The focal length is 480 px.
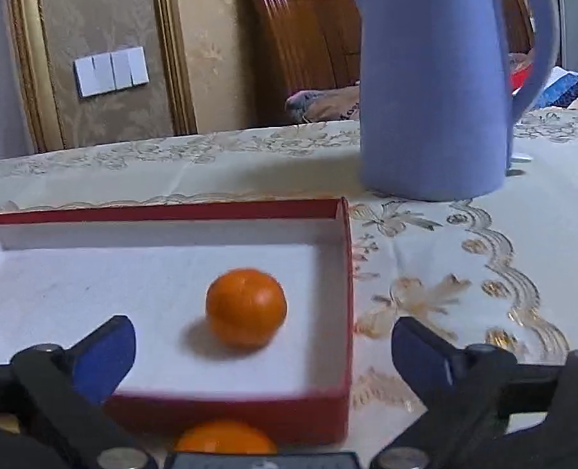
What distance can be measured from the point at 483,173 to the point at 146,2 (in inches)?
37.17

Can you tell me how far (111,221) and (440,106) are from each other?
0.291 m

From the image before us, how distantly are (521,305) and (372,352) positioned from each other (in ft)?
0.322

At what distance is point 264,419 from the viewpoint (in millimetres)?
183

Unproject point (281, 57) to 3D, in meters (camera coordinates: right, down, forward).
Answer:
(-0.017, -0.469, 1.210)

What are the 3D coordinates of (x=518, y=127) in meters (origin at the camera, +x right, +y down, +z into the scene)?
(0.316, -0.142, 0.591)

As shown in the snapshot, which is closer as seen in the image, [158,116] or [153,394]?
[153,394]

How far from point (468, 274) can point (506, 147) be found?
0.187 metres

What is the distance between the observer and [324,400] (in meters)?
0.176

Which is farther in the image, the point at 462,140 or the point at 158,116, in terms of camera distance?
the point at 158,116

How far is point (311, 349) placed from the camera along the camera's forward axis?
0.249 meters

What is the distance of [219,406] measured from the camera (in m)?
0.179

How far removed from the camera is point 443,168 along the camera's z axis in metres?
0.402

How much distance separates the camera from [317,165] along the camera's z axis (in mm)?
523

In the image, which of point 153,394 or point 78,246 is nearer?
point 153,394

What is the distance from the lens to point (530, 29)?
2186mm

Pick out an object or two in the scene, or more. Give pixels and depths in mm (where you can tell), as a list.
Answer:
- blue kettle (438, 70): 375 mm
- red tray (343, 288)

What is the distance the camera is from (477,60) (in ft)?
1.220
